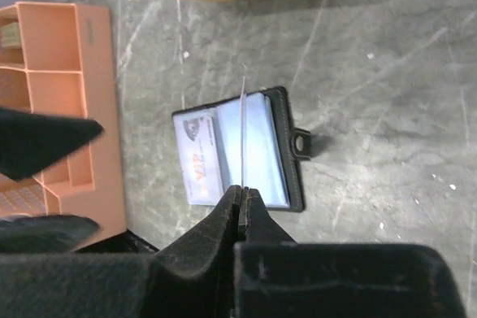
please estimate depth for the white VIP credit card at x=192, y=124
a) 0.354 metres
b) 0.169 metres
a
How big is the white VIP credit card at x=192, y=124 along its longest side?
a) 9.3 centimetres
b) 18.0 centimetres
a
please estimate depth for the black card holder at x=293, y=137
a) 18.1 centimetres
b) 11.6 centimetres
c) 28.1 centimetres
c
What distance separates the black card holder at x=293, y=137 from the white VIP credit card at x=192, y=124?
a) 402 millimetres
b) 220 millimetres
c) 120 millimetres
c
